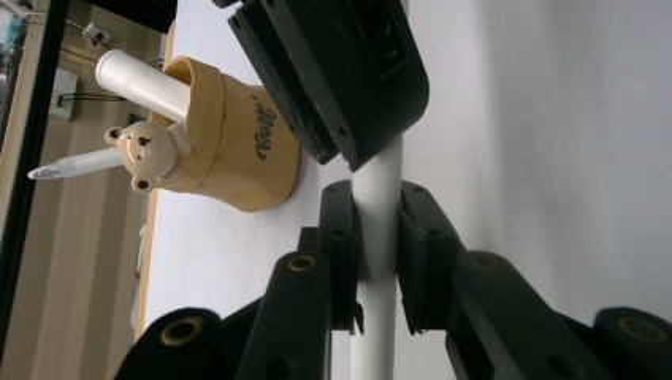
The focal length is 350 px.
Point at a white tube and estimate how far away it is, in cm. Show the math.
Pixel: (145, 81)
Edges: (135, 102), (153, 66)
Size in pixels = √((153 - 135)² + (102 - 66)²) = 40 px
Real size ≈ 2.3 cm
Distance from the camera = focal length · real size / size in pixels = 350 · 2.3 / 40 = 20.1 cm
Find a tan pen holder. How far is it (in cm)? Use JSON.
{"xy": [240, 151], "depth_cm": 19.4}
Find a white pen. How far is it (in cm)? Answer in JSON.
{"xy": [378, 197], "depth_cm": 8.6}
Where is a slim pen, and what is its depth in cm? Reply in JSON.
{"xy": [75, 167], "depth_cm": 19.6}
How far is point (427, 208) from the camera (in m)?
0.089
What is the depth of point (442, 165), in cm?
15.8
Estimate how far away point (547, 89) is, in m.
0.131
